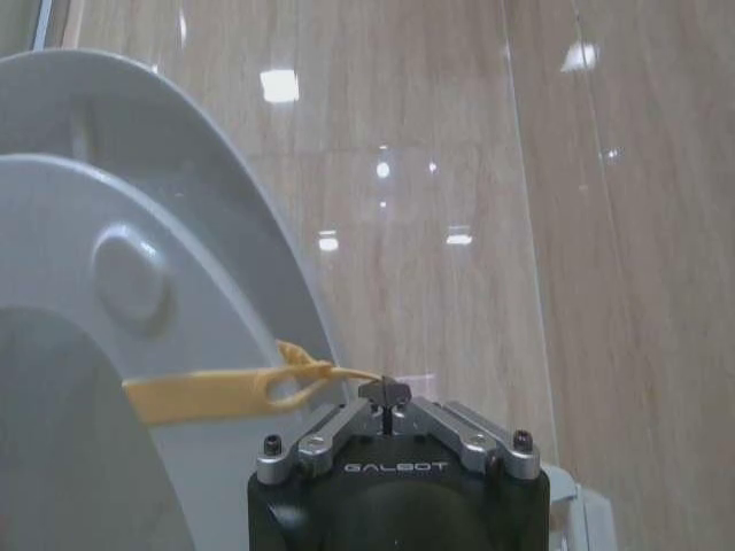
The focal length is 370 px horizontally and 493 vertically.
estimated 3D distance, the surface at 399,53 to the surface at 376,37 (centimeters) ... 6.4
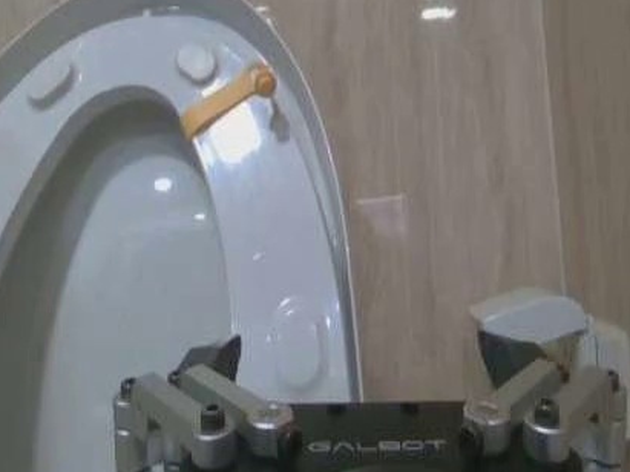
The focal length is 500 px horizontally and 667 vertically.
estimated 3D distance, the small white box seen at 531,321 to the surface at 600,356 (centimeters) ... 7.6
